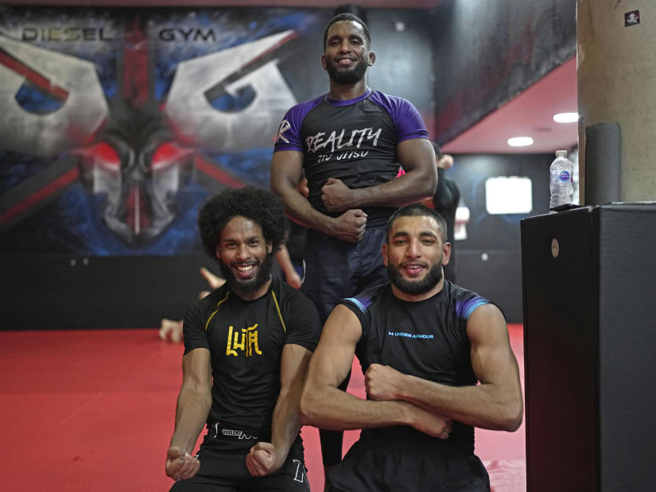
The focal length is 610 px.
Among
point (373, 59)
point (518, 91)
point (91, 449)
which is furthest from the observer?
point (518, 91)

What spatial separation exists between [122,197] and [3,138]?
1696 millimetres

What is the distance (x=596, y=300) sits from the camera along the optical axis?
57.3 inches

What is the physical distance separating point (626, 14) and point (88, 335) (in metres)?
6.96

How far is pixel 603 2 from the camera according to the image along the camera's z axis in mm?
1812

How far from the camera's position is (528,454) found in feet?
6.12

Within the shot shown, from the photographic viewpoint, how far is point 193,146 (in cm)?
806

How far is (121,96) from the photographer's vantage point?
8034mm

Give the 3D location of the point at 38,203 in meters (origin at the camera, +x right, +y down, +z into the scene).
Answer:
(-3.72, -0.55, 7.86)

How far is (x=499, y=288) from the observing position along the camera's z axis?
8139 mm

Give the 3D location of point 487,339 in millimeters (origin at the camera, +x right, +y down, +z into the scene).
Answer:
(461, 270, 1778)

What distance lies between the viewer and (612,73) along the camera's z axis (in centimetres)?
181

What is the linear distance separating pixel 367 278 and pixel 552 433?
0.89 meters

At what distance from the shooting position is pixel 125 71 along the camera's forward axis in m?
8.05

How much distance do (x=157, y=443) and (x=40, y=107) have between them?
246 inches

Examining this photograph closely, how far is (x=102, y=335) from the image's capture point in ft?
24.1

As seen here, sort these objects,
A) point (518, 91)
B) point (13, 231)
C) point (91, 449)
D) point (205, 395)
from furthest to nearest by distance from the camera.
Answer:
1. point (13, 231)
2. point (518, 91)
3. point (91, 449)
4. point (205, 395)

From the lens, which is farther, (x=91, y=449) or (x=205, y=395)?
(x=91, y=449)

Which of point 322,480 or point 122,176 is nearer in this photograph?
point 322,480

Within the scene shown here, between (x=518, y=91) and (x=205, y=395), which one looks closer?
(x=205, y=395)

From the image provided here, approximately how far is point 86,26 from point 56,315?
379 centimetres

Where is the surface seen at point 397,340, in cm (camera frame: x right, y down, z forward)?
(21, 29, 188)

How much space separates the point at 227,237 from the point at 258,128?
6.21 m
